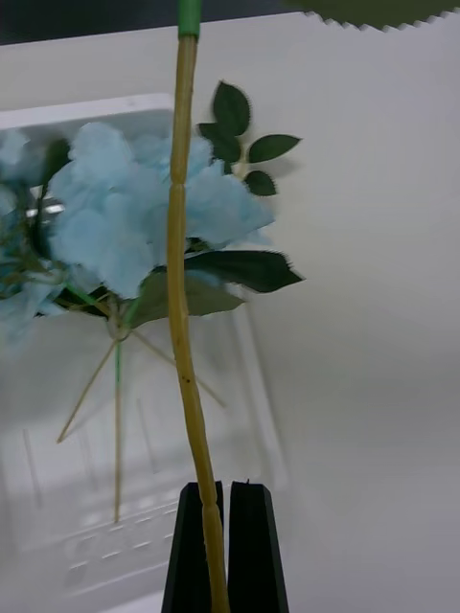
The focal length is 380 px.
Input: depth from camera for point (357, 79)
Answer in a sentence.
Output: That's 462 mm.
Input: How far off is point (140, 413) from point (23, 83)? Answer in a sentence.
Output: It comes to 370 mm.
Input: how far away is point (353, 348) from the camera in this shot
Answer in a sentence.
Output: I'd say 419 mm.
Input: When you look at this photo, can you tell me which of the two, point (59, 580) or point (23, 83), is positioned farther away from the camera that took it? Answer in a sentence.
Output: Point (23, 83) is farther.
